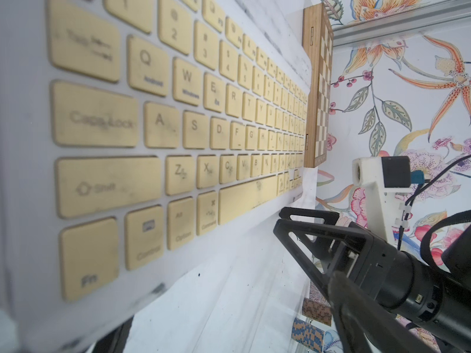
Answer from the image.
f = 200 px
In the comparison between the yellow keypad and the chessboard, the closer to the camera is the yellow keypad.
The chessboard located at (x=318, y=91) and the yellow keypad located at (x=166, y=128) are thirteen inches apart.
